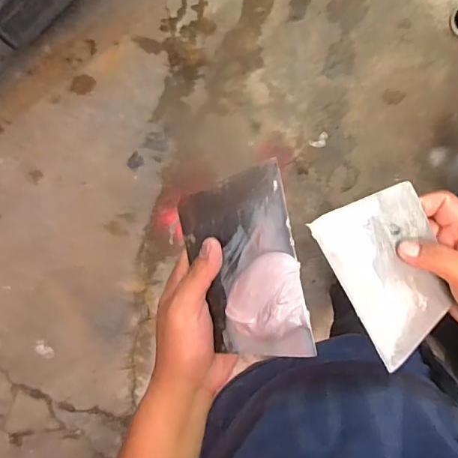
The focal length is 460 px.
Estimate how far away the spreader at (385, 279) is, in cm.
38.5
